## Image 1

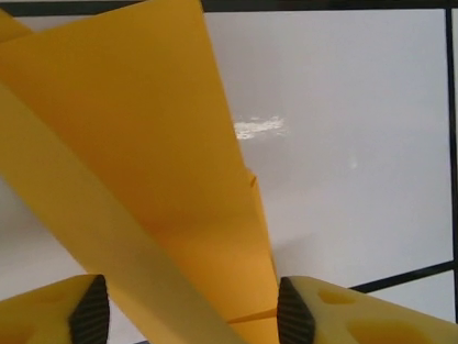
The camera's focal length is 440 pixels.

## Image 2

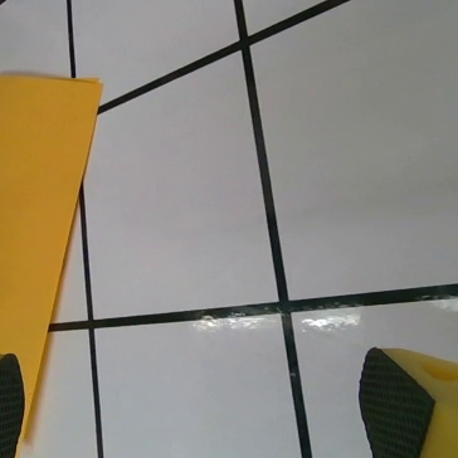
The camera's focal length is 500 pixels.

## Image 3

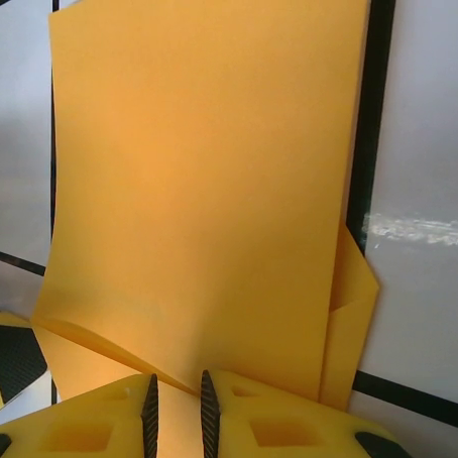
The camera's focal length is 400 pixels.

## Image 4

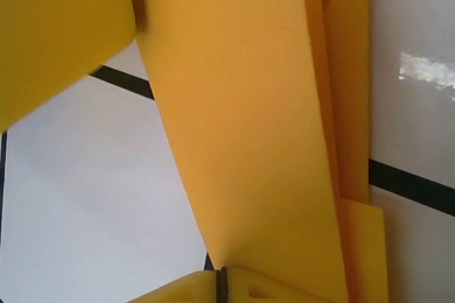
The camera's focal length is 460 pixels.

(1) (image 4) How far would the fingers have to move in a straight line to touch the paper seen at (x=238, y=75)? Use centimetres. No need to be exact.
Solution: 5 cm.
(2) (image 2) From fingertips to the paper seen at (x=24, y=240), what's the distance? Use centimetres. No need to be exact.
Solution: 20 cm.
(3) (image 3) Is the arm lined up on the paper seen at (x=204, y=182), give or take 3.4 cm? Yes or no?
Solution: No.
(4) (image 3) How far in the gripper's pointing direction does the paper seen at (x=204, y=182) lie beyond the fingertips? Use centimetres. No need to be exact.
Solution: 2 cm.
